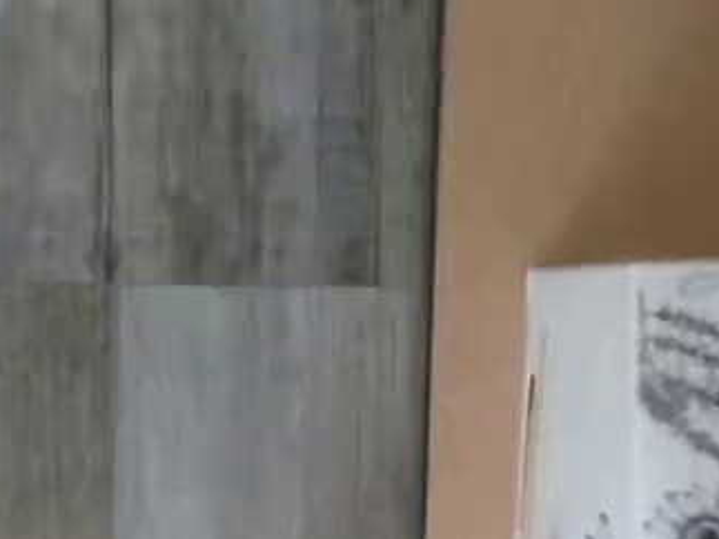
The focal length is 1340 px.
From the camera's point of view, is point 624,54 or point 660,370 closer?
point 660,370

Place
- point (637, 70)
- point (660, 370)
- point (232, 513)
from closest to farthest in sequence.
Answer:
point (660, 370), point (637, 70), point (232, 513)

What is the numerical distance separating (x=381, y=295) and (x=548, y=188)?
9.2 centimetres

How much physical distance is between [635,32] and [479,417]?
0.110 metres

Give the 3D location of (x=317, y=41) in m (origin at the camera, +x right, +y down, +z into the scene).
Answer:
(-0.014, -0.074, 0.431)

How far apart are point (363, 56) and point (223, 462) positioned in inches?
5.37

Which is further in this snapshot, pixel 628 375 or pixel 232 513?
pixel 232 513

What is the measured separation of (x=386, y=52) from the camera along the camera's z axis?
43.0 cm

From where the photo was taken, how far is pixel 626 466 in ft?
0.574

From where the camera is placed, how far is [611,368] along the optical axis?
0.622 ft

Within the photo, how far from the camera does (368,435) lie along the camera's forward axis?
0.428 metres

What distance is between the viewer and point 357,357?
42.9 centimetres

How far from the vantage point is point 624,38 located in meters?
0.353

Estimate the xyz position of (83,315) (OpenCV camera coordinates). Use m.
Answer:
(-0.087, 0.014, 0.431)

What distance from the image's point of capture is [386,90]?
1.411 feet

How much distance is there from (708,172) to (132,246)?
18.4 cm

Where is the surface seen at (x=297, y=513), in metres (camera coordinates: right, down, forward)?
(-0.019, 0.076, 0.428)

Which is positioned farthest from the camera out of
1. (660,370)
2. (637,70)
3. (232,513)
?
(232,513)

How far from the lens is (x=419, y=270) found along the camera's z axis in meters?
0.429

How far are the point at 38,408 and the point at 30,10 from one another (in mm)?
127

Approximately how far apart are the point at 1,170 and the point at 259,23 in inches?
3.71

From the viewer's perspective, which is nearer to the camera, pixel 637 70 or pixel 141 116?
pixel 637 70

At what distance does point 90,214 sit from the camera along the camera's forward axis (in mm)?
432
